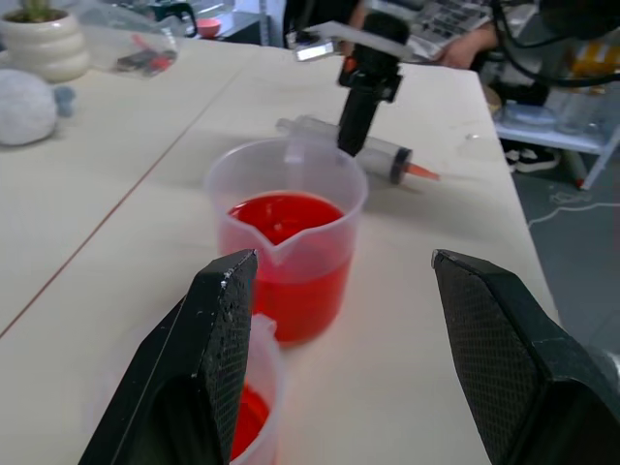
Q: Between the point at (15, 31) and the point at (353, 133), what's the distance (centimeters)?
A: 47.1 cm
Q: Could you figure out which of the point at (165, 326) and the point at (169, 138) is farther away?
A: My answer is the point at (169, 138).
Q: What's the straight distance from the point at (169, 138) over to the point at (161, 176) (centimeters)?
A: Roughly 7.8 cm.
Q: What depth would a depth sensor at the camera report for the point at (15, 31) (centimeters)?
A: About 49.1 cm from the camera.
